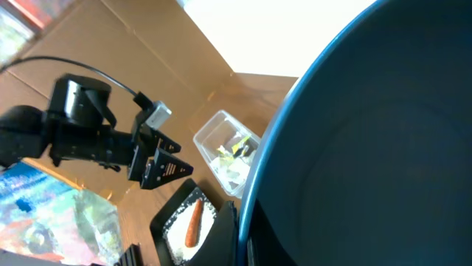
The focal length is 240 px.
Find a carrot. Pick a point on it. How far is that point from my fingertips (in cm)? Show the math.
Where the fingertips would meet: pixel (233, 220), depth: about 9.5 cm
Carrot: pixel (192, 231), depth: about 59.9 cm
Forward = object depth - fingertip depth = 59.9 - 9.5 = 50.4 cm
Right of the fingertips: about -10.3 cm
Down from the fingertips: about 21.5 cm
Straight-line distance = sqrt(forward^2 + right^2 + down^2) = sqrt(50.4^2 + (-10.3)^2 + 21.5^2) = 55.8 cm
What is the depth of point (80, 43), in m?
0.832
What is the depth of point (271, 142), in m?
0.076
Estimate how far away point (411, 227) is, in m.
0.134
